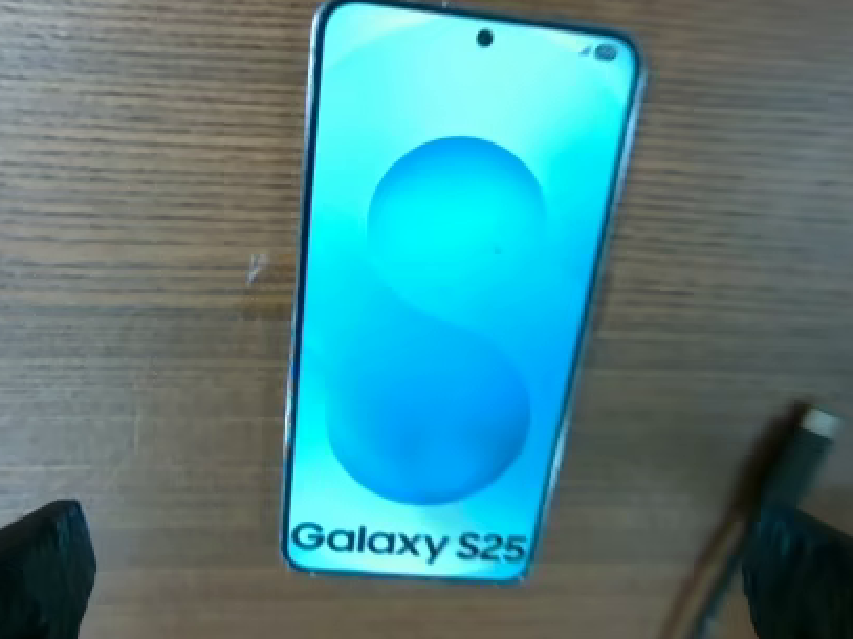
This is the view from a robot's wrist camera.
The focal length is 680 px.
[request] What is the lateral distance, with direction, from the gripper tips to the phone @ 474,105?
[reply] right 1.1 centimetres
[request] What's the along-axis gap between the gripper tips and the phone @ 474,105?
[A] 1.7 centimetres
[B] 7.8 centimetres
[C] 3.6 centimetres
[D] 16.9 centimetres
[reply] [B] 7.8 centimetres
[request] up or down in the cam view to aim at the phone @ 474,105
[A] down
[B] up
[reply] [B] up
